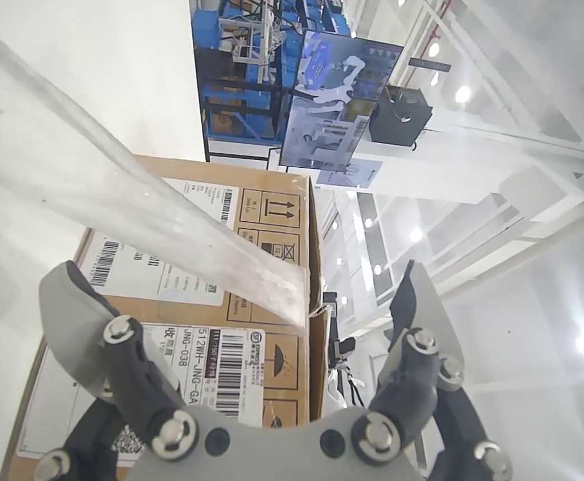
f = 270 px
- If you measured from the camera, how much farther would the surface at (471, 62) be than the surface at (347, 149)? In centimetres, please. Roughly is fine. Number only.
= 101
- So how far away from us is the surface at (108, 16) in this picture? In centimetres, please. Roughly is fine. Number only.
= 18
- Which is more close to camera, the surface at (449, 253) or the surface at (304, 4)?
= surface at (304, 4)
